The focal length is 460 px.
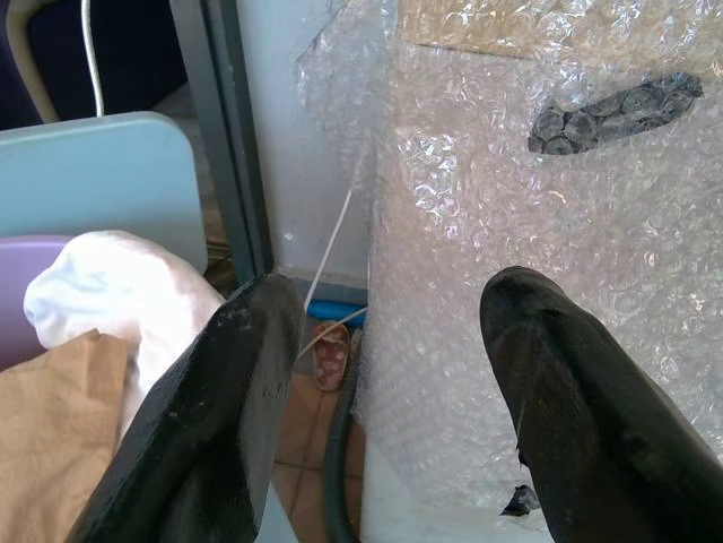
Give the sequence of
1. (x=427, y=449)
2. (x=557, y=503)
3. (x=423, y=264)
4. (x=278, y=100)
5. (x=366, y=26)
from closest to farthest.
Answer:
(x=557, y=503) < (x=366, y=26) < (x=423, y=264) < (x=427, y=449) < (x=278, y=100)

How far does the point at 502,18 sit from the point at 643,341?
141mm

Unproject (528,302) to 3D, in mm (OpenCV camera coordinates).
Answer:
(31, 6, 85)

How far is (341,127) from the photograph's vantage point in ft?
0.750

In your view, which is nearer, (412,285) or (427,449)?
(412,285)

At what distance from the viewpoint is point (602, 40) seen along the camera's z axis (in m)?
0.146

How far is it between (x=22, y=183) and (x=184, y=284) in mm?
184

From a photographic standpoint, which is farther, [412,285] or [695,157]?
[412,285]

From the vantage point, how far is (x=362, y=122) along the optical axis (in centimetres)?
21.9

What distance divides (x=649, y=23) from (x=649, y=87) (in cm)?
1.9

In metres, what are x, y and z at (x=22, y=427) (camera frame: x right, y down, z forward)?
(-0.206, 0.095, 0.275)

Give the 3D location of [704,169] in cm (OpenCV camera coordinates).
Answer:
(11.6, -3.4, 15.3)

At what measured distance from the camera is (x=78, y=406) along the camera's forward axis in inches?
11.24

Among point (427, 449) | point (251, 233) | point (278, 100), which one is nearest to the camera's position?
point (427, 449)

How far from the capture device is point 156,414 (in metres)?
0.061

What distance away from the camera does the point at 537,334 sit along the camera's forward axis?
7.6cm

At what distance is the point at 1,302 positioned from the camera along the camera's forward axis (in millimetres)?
366

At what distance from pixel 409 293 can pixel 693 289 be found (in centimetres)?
12.3

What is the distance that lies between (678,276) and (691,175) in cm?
4.1

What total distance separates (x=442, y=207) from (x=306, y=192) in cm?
73.7

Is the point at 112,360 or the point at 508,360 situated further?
the point at 112,360

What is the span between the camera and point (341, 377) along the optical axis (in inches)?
36.44

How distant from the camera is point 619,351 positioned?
69 mm
